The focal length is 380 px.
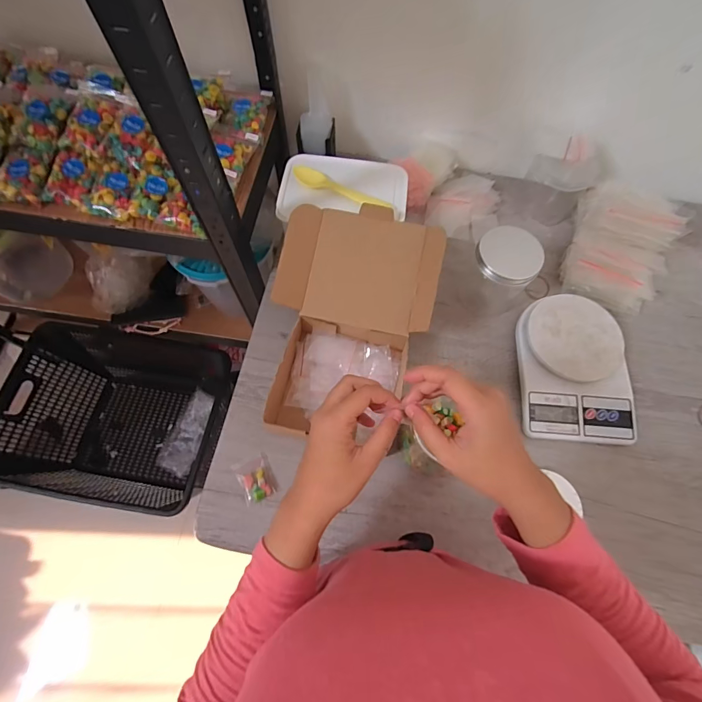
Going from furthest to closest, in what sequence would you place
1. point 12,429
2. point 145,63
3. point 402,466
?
point 12,429, point 402,466, point 145,63

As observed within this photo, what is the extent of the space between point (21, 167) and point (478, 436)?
0.727 metres

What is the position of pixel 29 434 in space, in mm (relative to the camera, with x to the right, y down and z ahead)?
(-972, 251, 1147)

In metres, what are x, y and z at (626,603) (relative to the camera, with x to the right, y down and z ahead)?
(0.205, 0.187, 0.282)

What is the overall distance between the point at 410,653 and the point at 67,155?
28.90 inches

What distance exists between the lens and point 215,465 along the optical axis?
1.698 ft

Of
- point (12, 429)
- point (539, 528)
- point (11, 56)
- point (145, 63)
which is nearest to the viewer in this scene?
point (539, 528)

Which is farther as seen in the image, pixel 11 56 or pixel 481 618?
pixel 11 56

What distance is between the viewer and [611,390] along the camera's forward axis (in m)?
0.540

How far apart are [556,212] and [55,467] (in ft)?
5.119

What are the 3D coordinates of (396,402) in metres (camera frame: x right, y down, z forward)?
(0.040, 0.044, 0.329)

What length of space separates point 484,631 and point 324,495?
0.135 meters

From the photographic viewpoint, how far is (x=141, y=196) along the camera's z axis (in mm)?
537

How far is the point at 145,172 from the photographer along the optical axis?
1.828ft

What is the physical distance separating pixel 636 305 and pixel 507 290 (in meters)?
0.223

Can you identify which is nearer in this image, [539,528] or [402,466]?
[539,528]

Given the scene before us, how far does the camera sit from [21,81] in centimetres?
59.9

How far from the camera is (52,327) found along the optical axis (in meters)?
1.159

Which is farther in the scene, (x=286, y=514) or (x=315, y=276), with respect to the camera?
(x=315, y=276)

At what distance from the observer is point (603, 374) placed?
1.778ft

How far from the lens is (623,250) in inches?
22.98

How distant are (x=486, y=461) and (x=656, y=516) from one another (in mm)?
413

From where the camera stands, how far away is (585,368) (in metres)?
0.542
